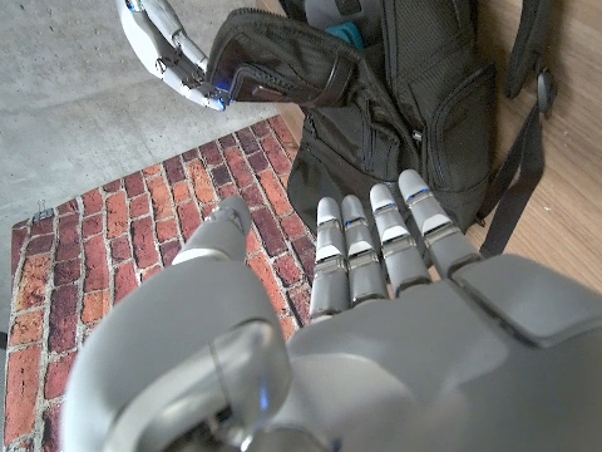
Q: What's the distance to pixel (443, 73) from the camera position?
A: 24.3 cm
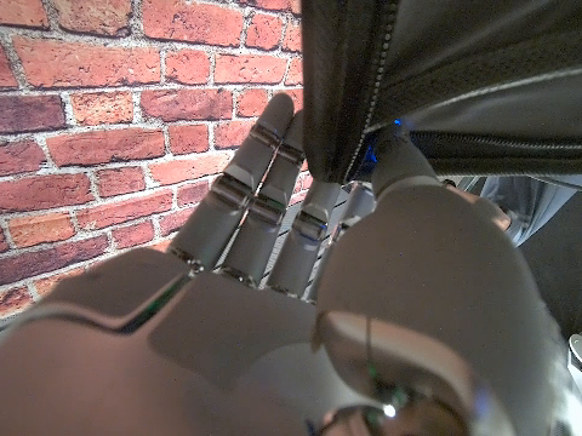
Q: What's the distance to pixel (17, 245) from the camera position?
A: 51.8 cm
